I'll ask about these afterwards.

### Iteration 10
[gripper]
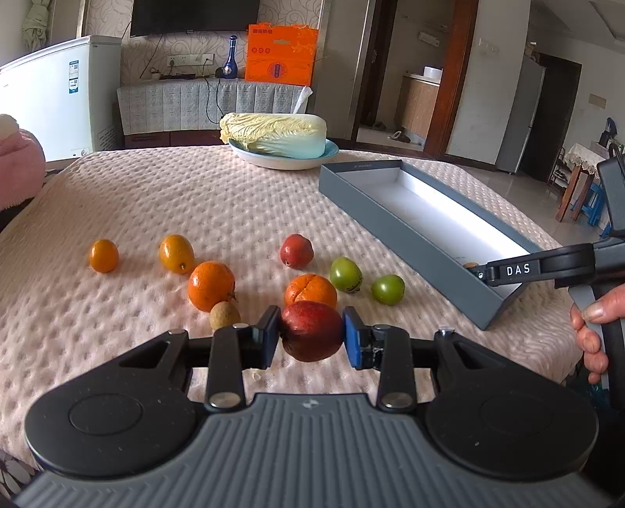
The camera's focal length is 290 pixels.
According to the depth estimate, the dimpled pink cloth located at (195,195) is 37 cm from the camera.
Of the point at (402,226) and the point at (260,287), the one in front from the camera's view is the point at (260,287).
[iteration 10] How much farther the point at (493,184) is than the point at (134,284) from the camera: 226 cm.
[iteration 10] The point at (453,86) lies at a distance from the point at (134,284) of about 290 cm.

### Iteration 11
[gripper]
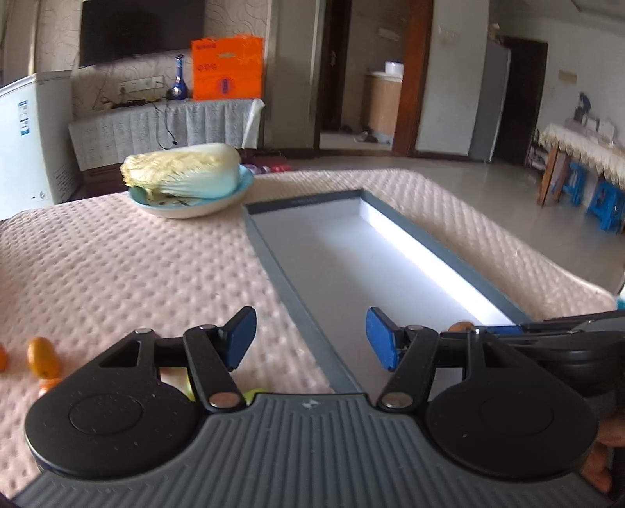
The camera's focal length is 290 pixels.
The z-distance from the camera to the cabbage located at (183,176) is 39 cm.
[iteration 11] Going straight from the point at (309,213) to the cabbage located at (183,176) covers 19 cm.
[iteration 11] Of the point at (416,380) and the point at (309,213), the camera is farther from the point at (309,213).
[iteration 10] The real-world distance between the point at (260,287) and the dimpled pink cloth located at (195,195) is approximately 20 cm.
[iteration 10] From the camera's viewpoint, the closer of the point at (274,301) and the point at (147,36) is the point at (274,301).
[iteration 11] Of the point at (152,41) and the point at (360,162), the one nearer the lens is the point at (152,41).
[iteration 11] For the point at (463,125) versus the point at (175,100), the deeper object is the point at (463,125).
